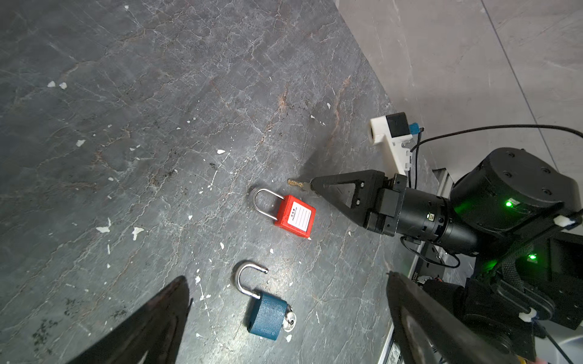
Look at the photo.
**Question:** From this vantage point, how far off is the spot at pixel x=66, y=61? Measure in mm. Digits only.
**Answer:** 190

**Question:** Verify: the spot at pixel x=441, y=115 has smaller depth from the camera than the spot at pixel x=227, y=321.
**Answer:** no

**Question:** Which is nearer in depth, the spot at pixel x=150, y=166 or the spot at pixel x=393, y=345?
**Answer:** spot at pixel x=150, y=166

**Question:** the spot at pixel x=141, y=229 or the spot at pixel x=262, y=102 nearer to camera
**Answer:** spot at pixel x=141, y=229

